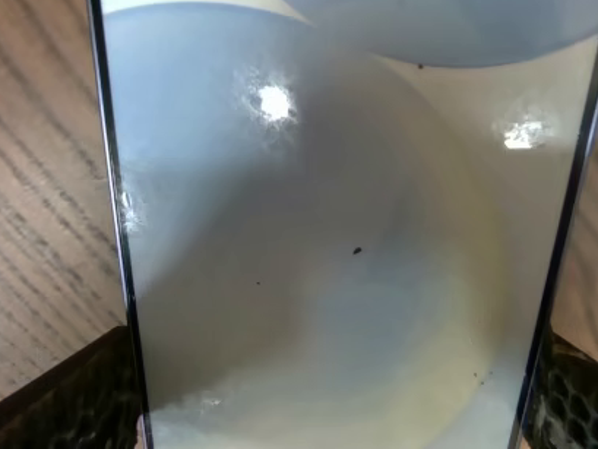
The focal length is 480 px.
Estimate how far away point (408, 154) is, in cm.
7.4
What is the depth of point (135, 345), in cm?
8.7
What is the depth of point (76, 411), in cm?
6.9
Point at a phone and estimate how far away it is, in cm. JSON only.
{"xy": [351, 66], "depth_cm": 7.0}
